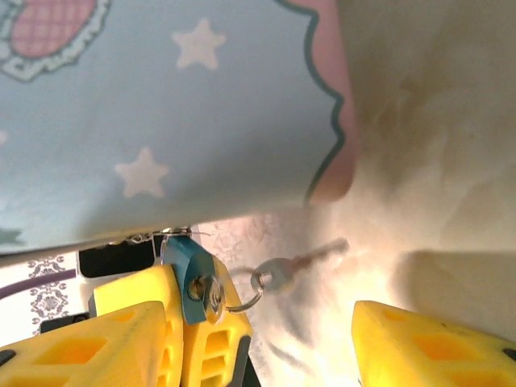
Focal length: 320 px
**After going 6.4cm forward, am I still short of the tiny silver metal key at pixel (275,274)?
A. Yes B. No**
A

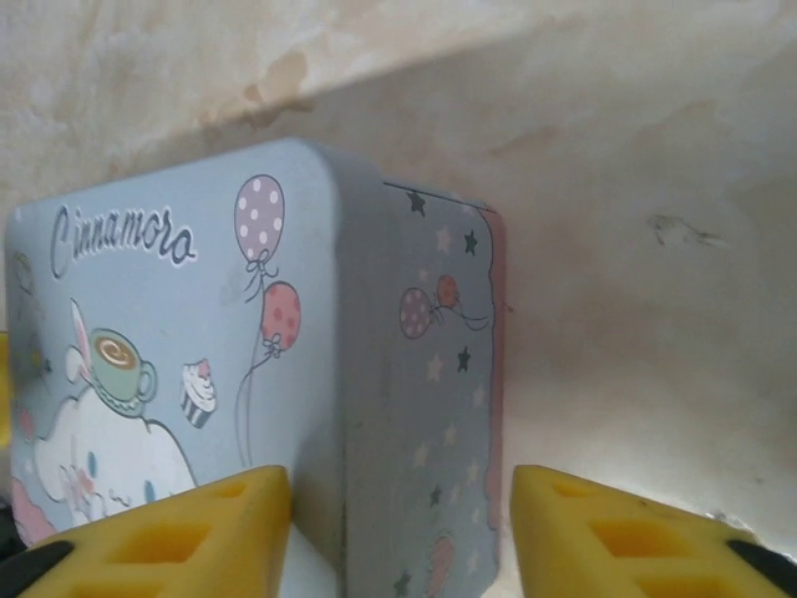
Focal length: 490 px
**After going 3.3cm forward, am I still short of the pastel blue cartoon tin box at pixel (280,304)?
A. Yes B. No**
B

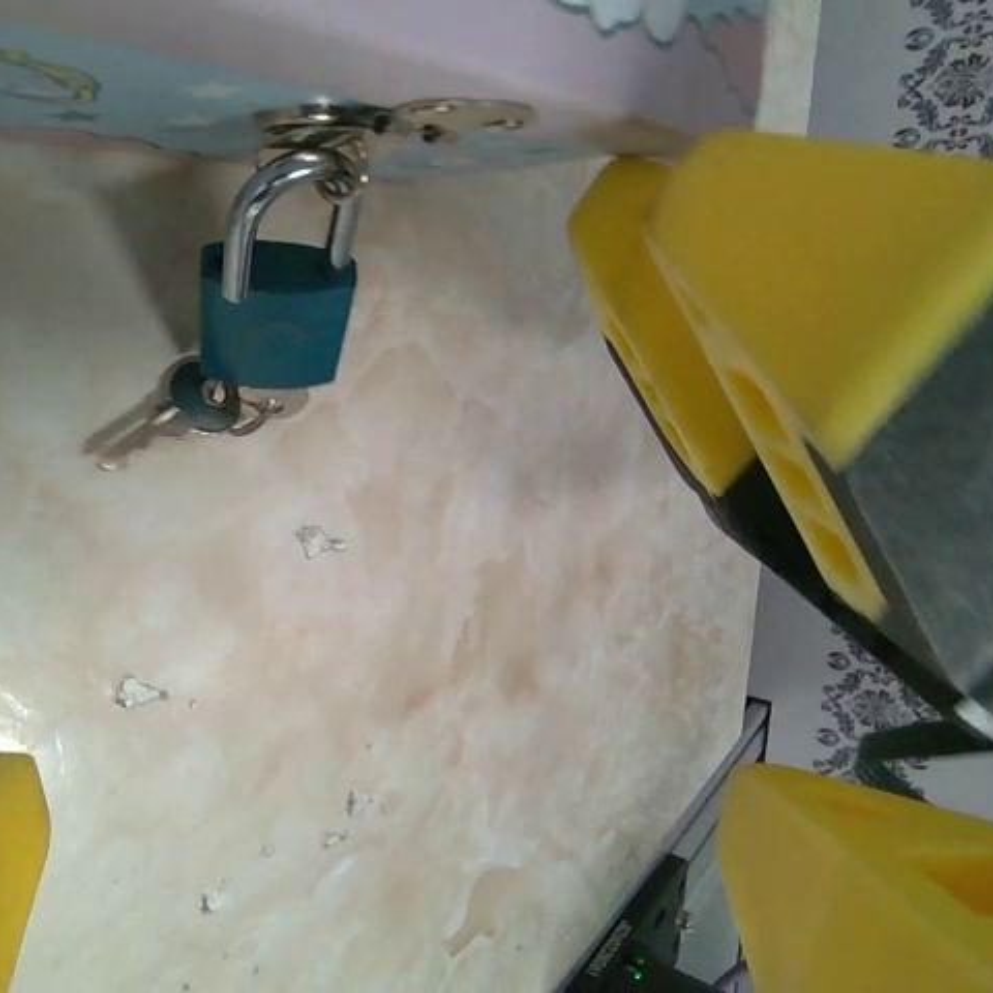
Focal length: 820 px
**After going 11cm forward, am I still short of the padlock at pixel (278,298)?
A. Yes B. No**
B

